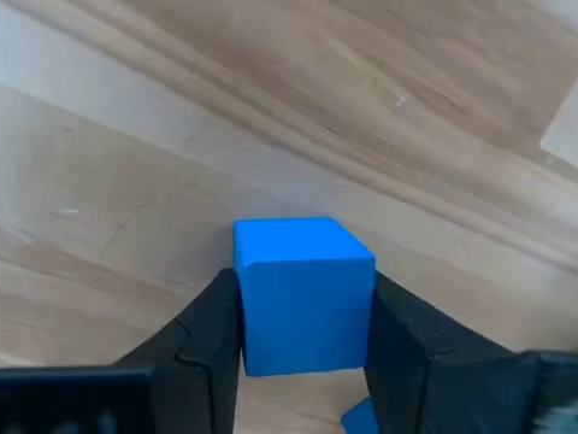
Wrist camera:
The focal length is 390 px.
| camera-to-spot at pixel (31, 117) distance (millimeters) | 91 |
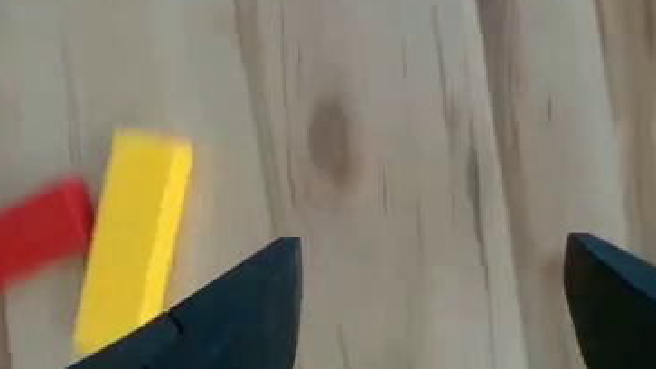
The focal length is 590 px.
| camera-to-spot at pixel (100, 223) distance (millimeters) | 242 |
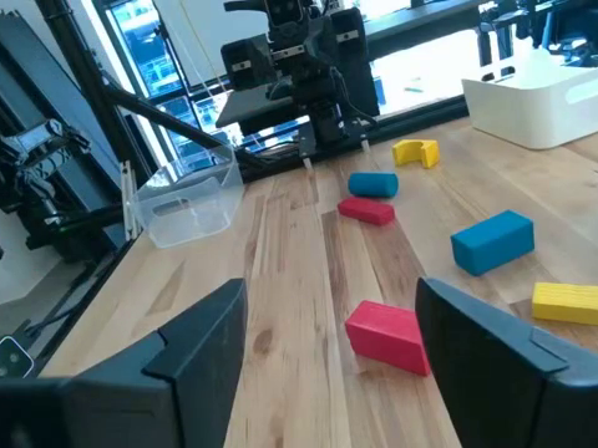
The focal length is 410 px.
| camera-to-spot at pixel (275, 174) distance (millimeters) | 744 |
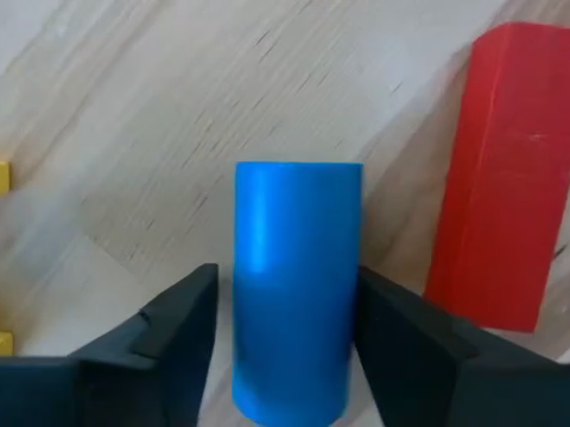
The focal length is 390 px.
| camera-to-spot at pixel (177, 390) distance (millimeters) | 64 |
